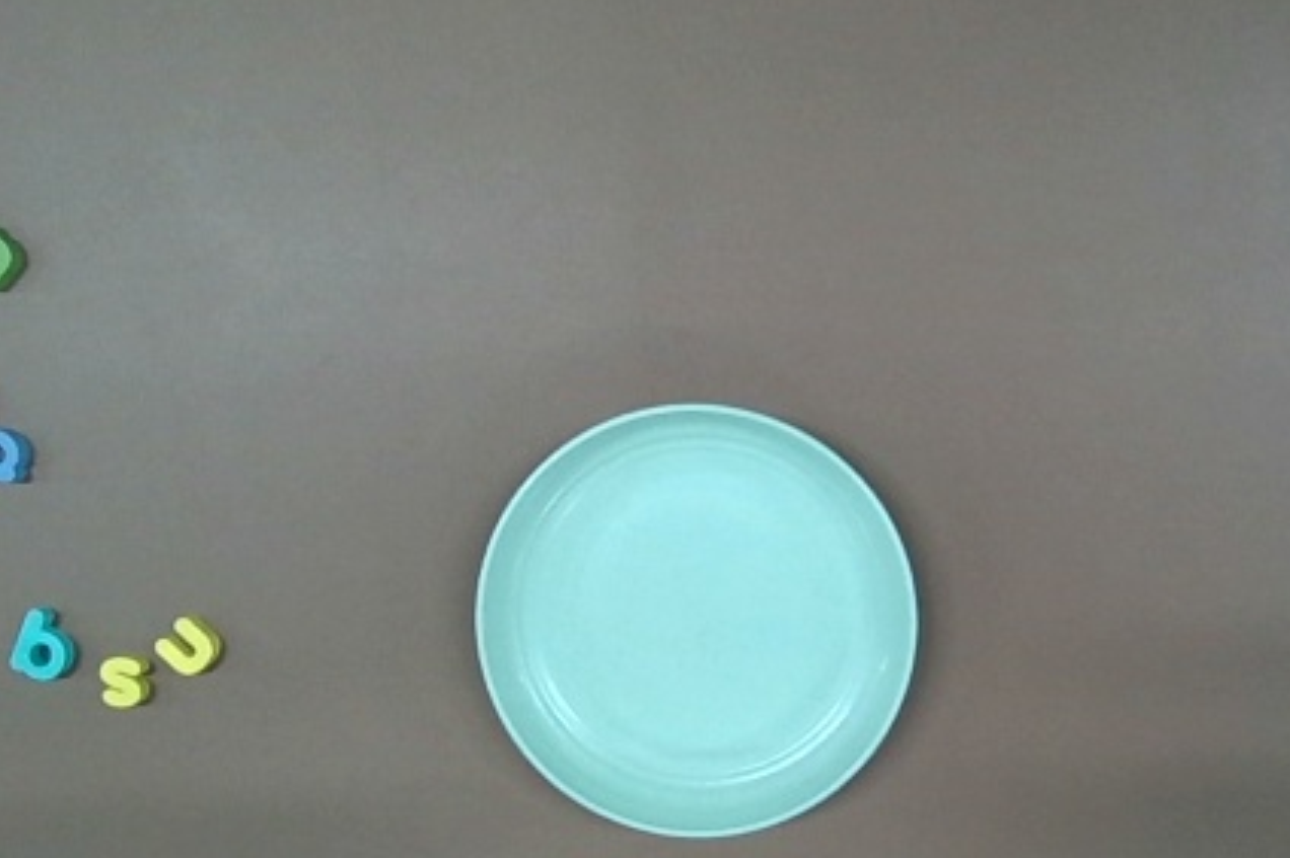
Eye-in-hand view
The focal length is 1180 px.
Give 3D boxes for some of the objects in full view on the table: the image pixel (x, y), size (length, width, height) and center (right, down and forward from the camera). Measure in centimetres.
- turquoise plate: [692, 619], [19.5, 19.5, 2.0], [2.4, 8.9, 54.4] cm

